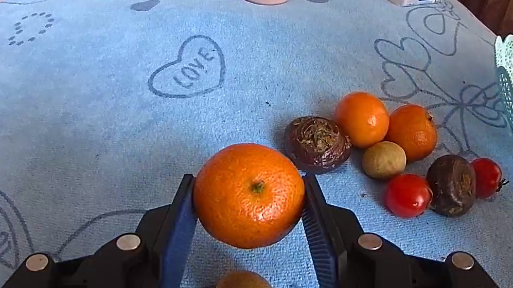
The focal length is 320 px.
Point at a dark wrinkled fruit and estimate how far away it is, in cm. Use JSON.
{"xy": [316, 146], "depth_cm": 17.9}
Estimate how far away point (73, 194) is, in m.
0.155
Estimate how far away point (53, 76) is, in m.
0.223
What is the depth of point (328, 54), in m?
0.289
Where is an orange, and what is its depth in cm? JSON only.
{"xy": [247, 194], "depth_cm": 9.7}
